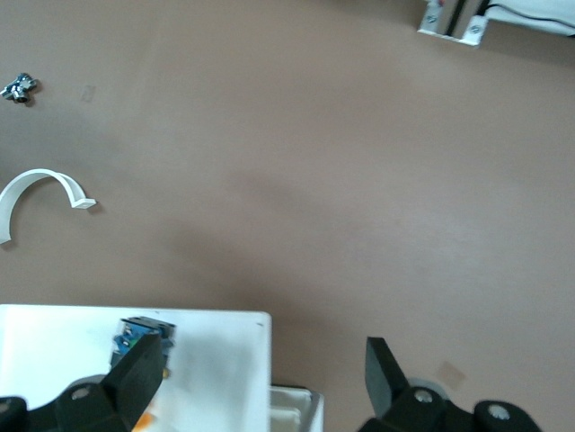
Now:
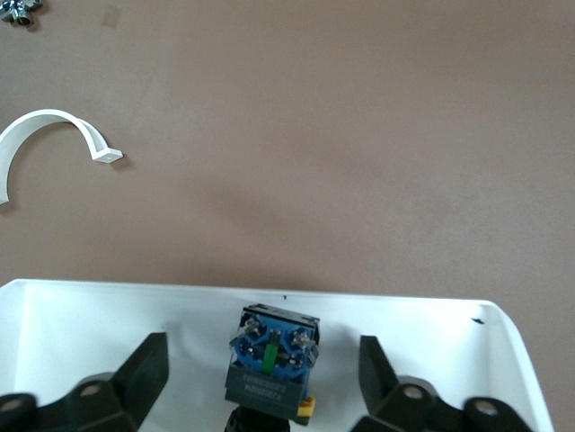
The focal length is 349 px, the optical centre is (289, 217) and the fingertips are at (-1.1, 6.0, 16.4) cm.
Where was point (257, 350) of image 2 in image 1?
[129, 342]
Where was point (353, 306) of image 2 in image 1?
[197, 318]
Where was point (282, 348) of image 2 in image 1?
[141, 342]
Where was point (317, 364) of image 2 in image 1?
[174, 352]
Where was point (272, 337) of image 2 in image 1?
[136, 335]
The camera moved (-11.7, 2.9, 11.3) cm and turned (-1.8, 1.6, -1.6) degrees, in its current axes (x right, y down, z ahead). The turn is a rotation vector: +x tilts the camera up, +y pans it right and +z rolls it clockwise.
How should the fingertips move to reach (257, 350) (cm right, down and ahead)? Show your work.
In image 1: (129, 342)
Lens distortion: small
With the camera's turn undone = (129, 342) rotated by (1.8, -1.6, 1.6) degrees = (116, 327)
Parallax in x = 116 - 257 = -141 px
Pixels from centre = 116 - 289 = -173 px
Depth = (focal length · move right - pixels from centre · move ahead) / parallax = (349 · (-11.7) - (-173) · 11.3) / (-141) = (-4083.3 - (-1954.9)) / (-141) = -2128.4 / (-141) = 15.1 cm
Right of the camera = (x - centre x) · depth / focal length = (257 - 289) · 15.1 / 349 = -1.4 cm
Down from the camera = (y - centre y) · depth / focal length = (350 - 217) · 15.1 / 349 = 5.8 cm
From the fingertips = (right, down, depth) - fingertips = (-1.4, 5.8, 15.1) - (-1.1, 6.0, 16.4) = (-0.3, -0.2, -1.3) cm
If I closed now, would that point be between the fingertips? yes
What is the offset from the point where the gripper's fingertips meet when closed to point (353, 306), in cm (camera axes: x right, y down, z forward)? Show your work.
In image 1: (197, 318)
Lens distortion: small
With the camera's turn undone = (197, 318) rotated by (1.8, -1.6, 1.6) degrees = (185, 304)
Parallax in x = 185 - 353 = -168 px
Pixels from centre = 185 - 289 = -104 px
Depth = (focal length · move right - pixels from centre · move ahead) / parallax = (349 · (-11.7) - (-104) · 11.3) / (-168) = (-4083.3 - (-1175.2)) / (-168) = -2908.1 / (-168) = 17.3 cm
Right of the camera = (x - centre x) · depth / focal length = (353 - 289) · 17.3 / 349 = 3.2 cm
Down from the camera = (y - centre y) · depth / focal length = (306 - 217) · 17.3 / 349 = 4.4 cm
From the fingertips = (right, down, depth) - fingertips = (3.2, 4.4, 17.3) - (-1.1, 6.0, 16.4) = (4.3, -1.6, 0.9) cm
If I closed now, would that point be between the fingertips? maybe
